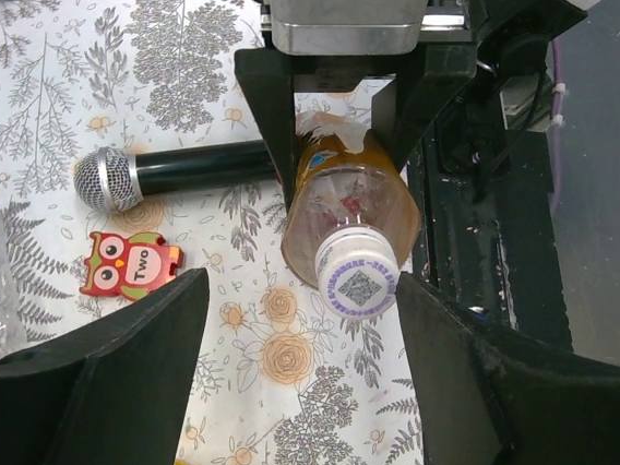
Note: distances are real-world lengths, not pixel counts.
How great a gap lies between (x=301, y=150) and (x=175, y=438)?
5.89 inches

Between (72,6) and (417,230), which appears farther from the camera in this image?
(72,6)

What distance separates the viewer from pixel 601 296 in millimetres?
390

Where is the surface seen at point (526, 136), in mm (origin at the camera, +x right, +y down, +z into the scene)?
(215, -95, 423)

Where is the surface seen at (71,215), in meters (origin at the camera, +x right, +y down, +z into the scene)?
(-0.194, -0.014, 0.345)

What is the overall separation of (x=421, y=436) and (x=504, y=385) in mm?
305

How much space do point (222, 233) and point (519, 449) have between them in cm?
31.2

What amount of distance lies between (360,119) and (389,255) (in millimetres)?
279

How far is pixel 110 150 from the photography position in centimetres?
31.8

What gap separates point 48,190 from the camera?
0.347 metres

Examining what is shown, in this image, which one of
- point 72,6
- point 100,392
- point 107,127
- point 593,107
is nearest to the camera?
point 100,392

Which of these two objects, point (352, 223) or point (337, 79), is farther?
point (337, 79)

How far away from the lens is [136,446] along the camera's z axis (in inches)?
3.54

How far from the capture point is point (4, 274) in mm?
324

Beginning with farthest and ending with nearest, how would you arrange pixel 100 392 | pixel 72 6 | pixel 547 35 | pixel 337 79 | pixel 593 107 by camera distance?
pixel 593 107
pixel 72 6
pixel 547 35
pixel 337 79
pixel 100 392

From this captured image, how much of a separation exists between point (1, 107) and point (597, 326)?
55.6 cm

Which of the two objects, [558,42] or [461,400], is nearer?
[461,400]

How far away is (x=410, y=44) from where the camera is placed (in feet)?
0.394

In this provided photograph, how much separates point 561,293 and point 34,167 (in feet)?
1.543

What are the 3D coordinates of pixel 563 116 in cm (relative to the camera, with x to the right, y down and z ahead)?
(26.1, -12.0, 43.7)

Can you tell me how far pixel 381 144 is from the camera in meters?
0.225

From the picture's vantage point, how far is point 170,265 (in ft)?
1.074

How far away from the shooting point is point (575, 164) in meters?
0.424
